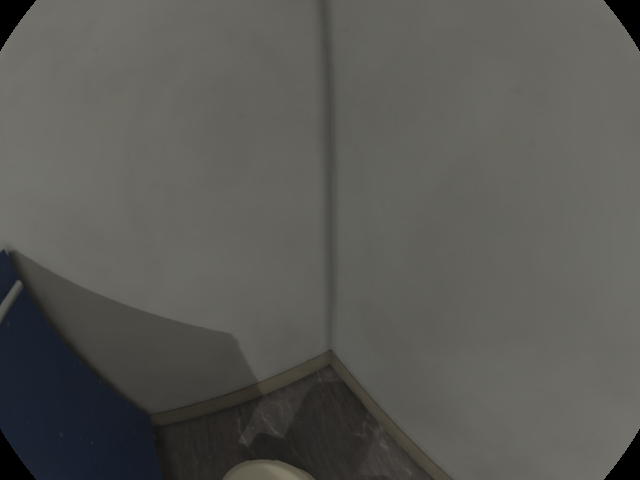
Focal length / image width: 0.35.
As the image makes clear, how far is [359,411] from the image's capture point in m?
0.760

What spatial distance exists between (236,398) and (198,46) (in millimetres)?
1176

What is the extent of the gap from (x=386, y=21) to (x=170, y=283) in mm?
723

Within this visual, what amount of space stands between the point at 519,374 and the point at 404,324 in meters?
0.288

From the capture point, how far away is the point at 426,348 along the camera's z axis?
1.371ft

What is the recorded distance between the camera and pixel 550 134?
0.136m

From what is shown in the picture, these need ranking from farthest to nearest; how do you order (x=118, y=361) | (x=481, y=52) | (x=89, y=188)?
(x=118, y=361), (x=89, y=188), (x=481, y=52)

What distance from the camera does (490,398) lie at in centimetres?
26.8

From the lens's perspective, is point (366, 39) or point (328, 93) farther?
point (328, 93)

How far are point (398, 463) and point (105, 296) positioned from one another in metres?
1.123

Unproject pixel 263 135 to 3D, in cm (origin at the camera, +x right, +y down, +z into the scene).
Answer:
(-12.3, -22.7, 44.0)

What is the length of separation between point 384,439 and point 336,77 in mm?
1225

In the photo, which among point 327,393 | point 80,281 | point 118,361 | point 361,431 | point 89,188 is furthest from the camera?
point 327,393

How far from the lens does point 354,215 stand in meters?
0.532

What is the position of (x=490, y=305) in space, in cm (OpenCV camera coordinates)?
(26.7, 10.3, 26.9)

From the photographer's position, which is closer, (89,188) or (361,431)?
(89,188)

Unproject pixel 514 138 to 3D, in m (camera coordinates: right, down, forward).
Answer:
(0.239, -0.125, 0.181)

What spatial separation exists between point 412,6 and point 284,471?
979 mm

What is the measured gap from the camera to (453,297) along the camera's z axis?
0.335 meters

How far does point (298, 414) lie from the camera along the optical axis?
75.8cm

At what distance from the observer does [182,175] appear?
385 millimetres

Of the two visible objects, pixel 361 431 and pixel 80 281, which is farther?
pixel 361 431

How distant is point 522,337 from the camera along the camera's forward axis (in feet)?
0.714
